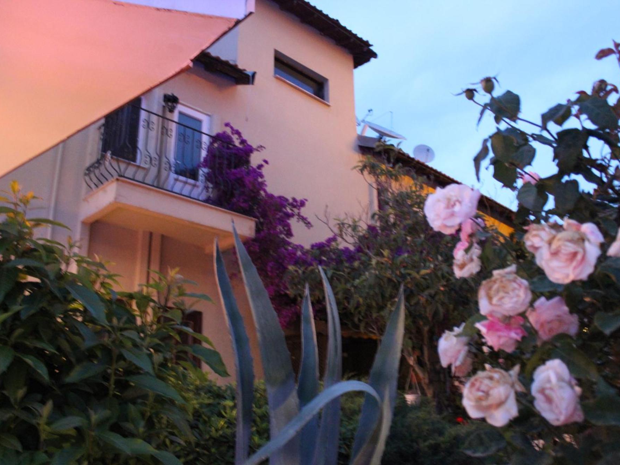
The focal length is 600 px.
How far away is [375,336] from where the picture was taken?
23.4 ft

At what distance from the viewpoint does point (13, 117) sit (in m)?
3.46

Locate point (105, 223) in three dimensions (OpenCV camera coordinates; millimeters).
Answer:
(-2321, -103, 6884)

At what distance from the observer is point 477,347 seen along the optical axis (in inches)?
68.9

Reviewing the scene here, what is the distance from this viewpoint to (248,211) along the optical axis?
754cm

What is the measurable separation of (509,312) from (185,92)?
7274 millimetres

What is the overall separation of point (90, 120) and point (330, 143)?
6.76m

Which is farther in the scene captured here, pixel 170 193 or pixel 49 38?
pixel 170 193

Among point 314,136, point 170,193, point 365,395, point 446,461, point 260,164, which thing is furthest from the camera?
point 314,136

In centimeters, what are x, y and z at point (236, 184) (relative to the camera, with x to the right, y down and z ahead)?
(-92, -61, 755)

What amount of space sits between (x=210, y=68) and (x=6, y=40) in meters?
5.30

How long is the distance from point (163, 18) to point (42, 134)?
45.4 inches

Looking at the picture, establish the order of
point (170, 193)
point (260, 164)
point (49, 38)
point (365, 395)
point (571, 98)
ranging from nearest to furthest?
point (571, 98), point (365, 395), point (49, 38), point (170, 193), point (260, 164)

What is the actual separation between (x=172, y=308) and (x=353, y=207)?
7.32 metres

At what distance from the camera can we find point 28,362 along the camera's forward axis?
2.03 metres

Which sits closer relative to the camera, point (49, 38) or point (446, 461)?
point (49, 38)

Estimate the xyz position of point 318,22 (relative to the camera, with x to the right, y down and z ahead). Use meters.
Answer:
(0.14, -3.53, 10.09)

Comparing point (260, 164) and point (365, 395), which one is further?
point (260, 164)

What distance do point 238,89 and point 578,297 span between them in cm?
794

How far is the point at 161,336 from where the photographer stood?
2.52m

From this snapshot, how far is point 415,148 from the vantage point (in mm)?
10792

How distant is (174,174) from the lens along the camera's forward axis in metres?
7.57

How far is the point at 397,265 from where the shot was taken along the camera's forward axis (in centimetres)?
590
